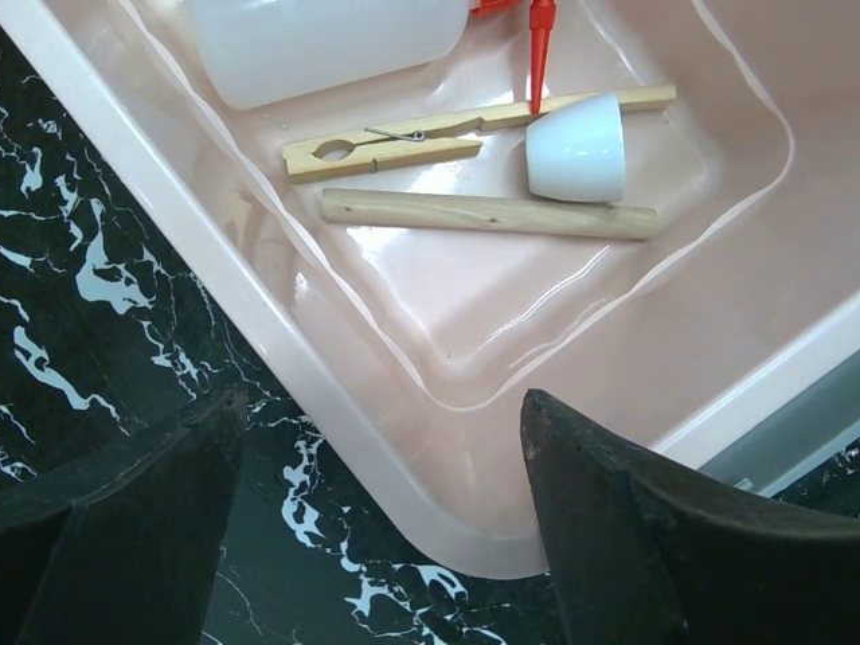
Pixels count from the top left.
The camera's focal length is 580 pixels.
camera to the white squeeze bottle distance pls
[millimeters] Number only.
243
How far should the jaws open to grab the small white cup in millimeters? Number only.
39
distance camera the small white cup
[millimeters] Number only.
242
